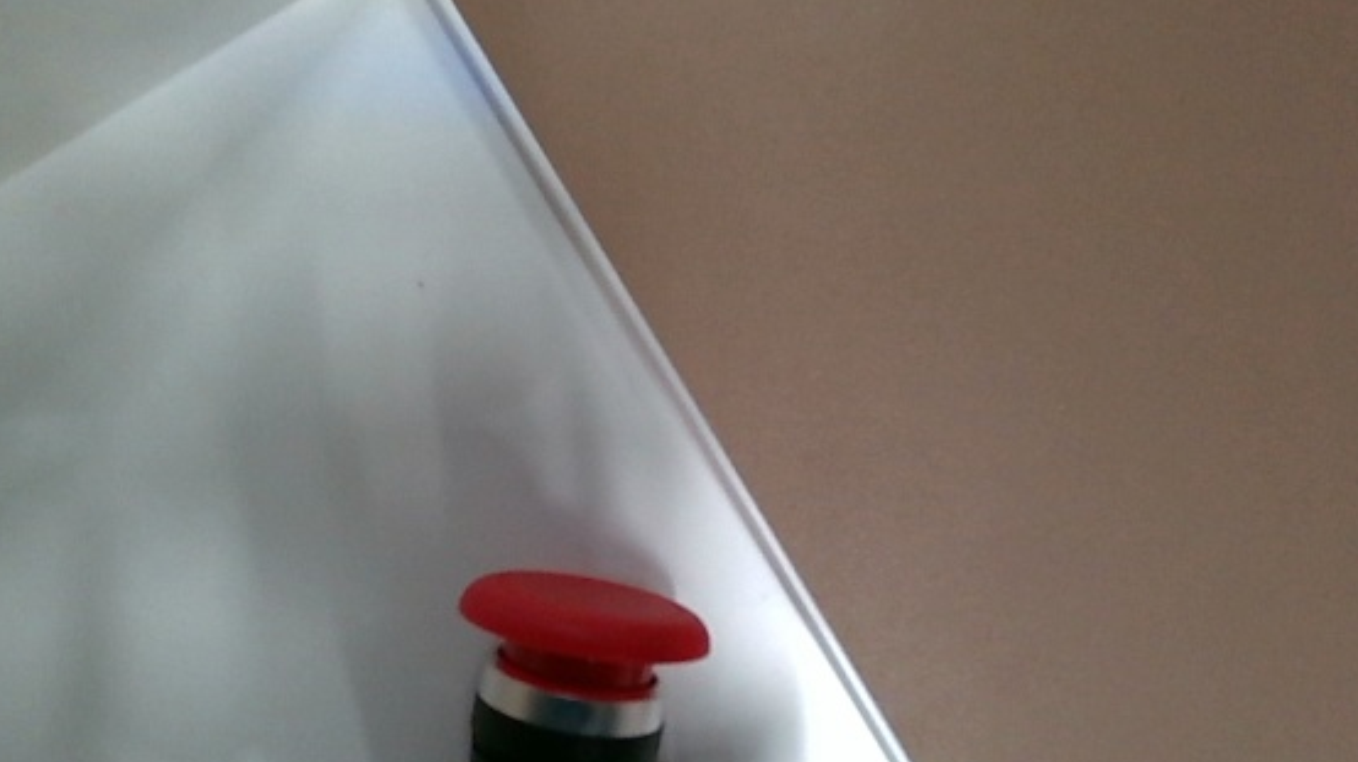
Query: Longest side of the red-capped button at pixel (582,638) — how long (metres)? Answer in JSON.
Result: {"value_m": 0.036}
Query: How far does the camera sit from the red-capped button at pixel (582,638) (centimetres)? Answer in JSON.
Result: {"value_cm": 14.1}
